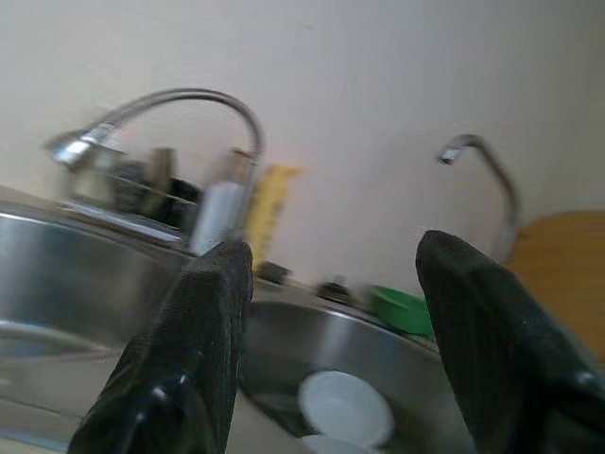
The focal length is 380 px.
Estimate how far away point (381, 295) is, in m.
0.652
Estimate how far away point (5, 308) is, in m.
0.512
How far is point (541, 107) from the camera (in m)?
0.837
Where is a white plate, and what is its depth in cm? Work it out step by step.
Location: (346, 408)
Endpoints: (298, 391), (393, 424)
Apparent span = √((393 − 298)² + (424 − 391)²) = 101 px
True span ≈ 15.3 cm
Depth = focal length × true span / apparent span = 380 × 15.3 / 101 = 57.6 cm
